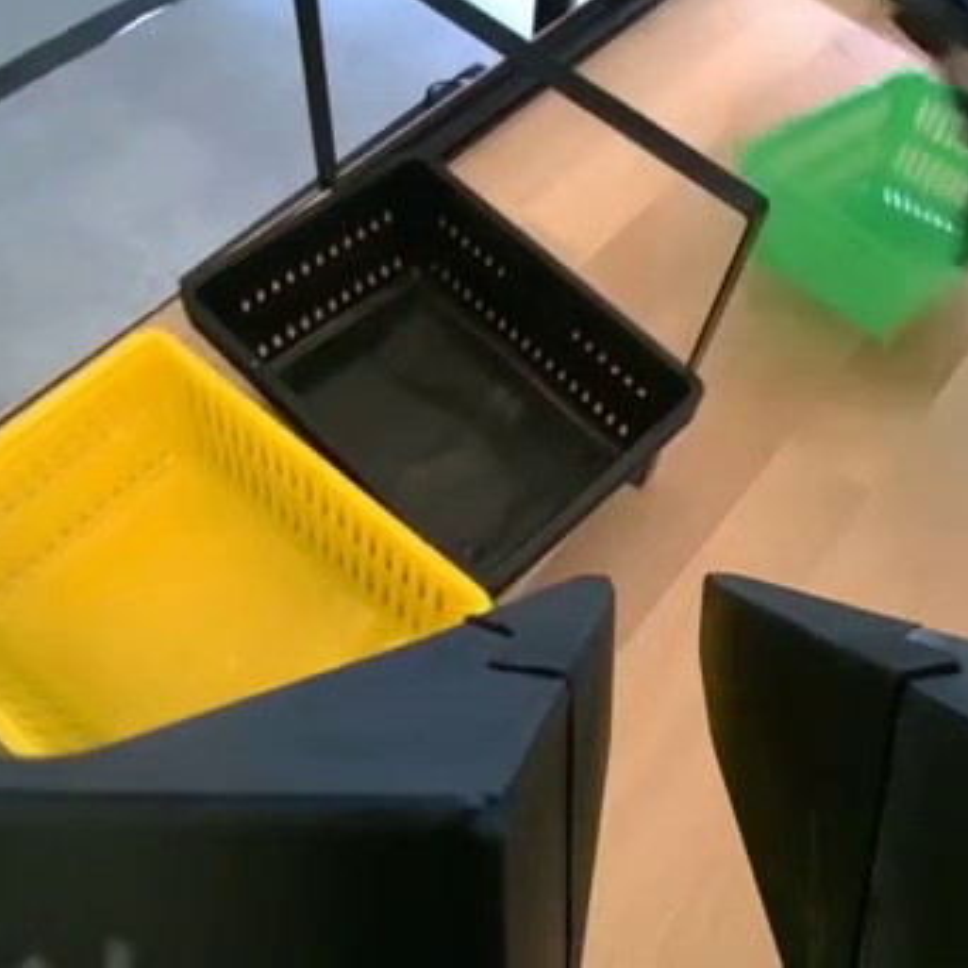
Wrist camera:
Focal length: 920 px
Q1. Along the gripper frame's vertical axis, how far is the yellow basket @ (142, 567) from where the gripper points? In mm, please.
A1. It's 91 millimeters down in the gripper's frame.

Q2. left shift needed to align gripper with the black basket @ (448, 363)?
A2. Yes.

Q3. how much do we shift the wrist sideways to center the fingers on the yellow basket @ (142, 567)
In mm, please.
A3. About 165 millimeters left.

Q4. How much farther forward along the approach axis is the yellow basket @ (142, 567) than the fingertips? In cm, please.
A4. Something like 19.8 centimeters.

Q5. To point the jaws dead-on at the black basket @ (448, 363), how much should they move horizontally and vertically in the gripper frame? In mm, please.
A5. Go 67 millimeters left and 42 millimeters down.

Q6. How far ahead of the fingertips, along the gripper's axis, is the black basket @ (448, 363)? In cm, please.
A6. I'd say 30.5 centimeters.

